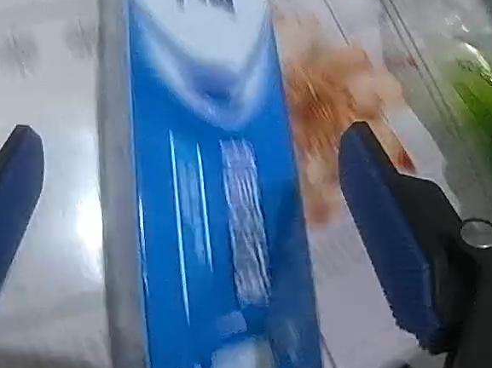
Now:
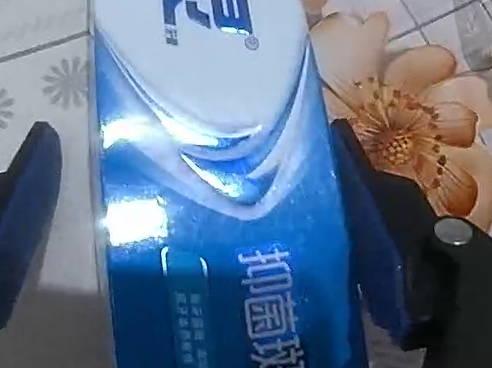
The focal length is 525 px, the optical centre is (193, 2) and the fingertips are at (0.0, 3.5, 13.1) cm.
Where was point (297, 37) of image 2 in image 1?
[262, 21]
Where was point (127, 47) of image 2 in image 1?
[150, 7]
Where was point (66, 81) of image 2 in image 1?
[82, 38]
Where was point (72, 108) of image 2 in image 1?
[87, 59]
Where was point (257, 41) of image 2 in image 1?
[237, 19]
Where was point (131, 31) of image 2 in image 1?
out of view
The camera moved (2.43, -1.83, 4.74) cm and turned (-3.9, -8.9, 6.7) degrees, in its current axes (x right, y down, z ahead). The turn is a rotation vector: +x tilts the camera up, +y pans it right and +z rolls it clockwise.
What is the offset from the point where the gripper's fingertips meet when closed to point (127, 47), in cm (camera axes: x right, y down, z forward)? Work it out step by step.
Same point in image 1: (150, 7)
Lens distortion: small
With the camera's turn undone = (150, 7) rotated by (3.9, 8.9, -6.7) degrees = (230, -29)
Disparity in x = 230 − 127 = 103 px
Pixels from centre = 230 − 193 = 37 px
Depth = (focal length × move right − pixels from centre × move ahead) / disparity = (525 × 2.43 − 37 × 4.74) / 103 = (1275.75 − 175.38) / 103 = 1100.37 / 103 = 10.7 cm
Right of the camera = (x − centre x) × depth / focal length = (127 − 193) × 10.7 / 525 = -1.3 cm
Down from the camera = (y − centre y) × depth / focal length = (47 − 2) × 10.7 / 525 = 0.9 cm
Offset = (right, down, depth) − fingertips = (-1.3, 0.9, 10.7) − (0.0, 3.5, 13.1) = (-1.3, -2.6, -2.4) cm
Is that point where the fingertips would close? no
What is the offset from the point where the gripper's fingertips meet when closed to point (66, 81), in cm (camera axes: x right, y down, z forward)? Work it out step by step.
Same point in image 1: (82, 38)
Lens distortion: small
With the camera's turn undone = (82, 38) rotated by (3.9, 8.9, -6.7) degrees = (168, 10)
Disparity in x = 168 − 66 = 102 px
Pixels from centre = 168 − 193 = -25 px
Depth = (focal length × move right − pixels from centre × move ahead) / disparity = (525 × 2.43 − (-25) × 4.74) / 102 = (1275.75 − (-118.5)) / 102 = 1394.25 / 102 = 13.7 cm
Right of the camera = (x − centre x) × depth / focal length = (66 − 193) × 13.7 / 525 = -3.3 cm
Down from the camera = (y − centre y) × depth / focal length = (81 − 2) × 13.7 / 525 = 2.1 cm
Offset = (right, down, depth) − fingertips = (-3.3, 2.1, 13.7) − (0.0, 3.5, 13.1) = (-3.3, -1.4, 0.6) cm
Is that point where the fingertips would close? maybe
